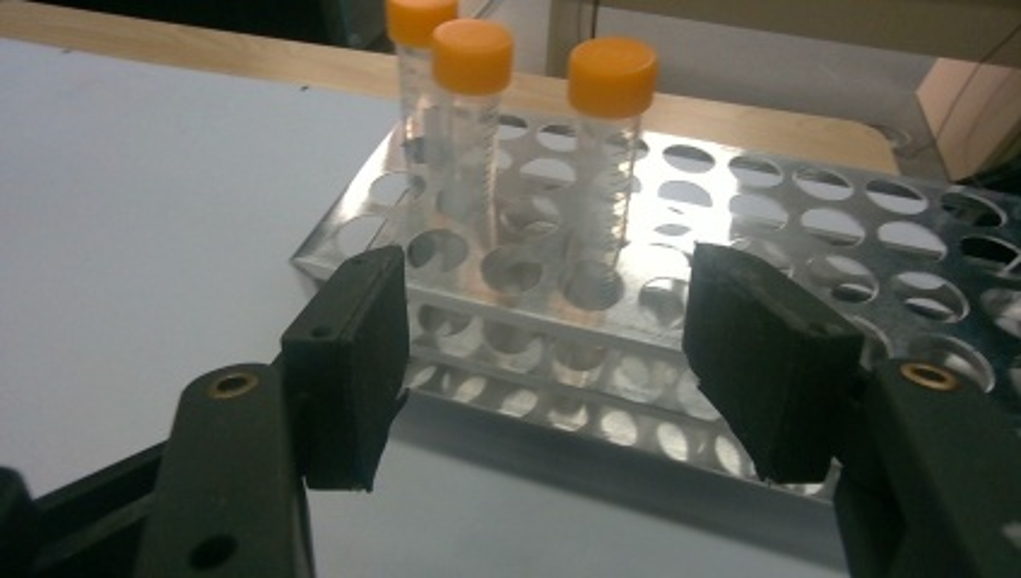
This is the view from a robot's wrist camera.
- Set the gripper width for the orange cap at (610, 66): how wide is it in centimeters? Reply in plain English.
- The breadth of the orange cap at (610, 66) is about 1.9 cm.
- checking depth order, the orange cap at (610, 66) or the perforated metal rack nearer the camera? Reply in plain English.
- Looking at the orange cap at (610, 66) and the perforated metal rack, the camera sits closer to the orange cap.
